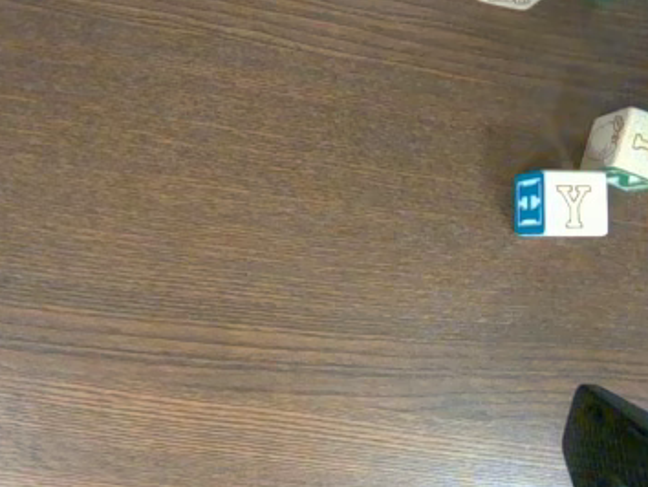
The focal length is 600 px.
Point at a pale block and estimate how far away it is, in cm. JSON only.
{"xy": [559, 198], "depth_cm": 27.2}
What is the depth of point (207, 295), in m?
0.288
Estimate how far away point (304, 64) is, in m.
0.299
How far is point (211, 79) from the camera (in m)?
0.295
